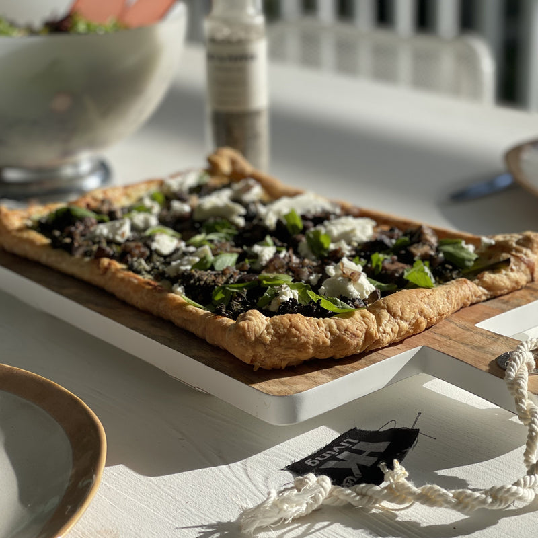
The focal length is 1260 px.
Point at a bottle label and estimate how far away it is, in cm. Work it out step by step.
Position in the image: (237, 75)
Edges: (237, 43), (237, 111)
Size in pixels = 111 − 43 = 68 px
Physical size ≈ 5.8 cm
Depth = focal length × physical size ÷ size in pixels = 1260 × 5.8 ÷ 68 = 107.5 cm
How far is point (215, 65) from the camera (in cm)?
107.3
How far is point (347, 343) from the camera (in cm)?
74.1
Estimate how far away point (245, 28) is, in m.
1.06
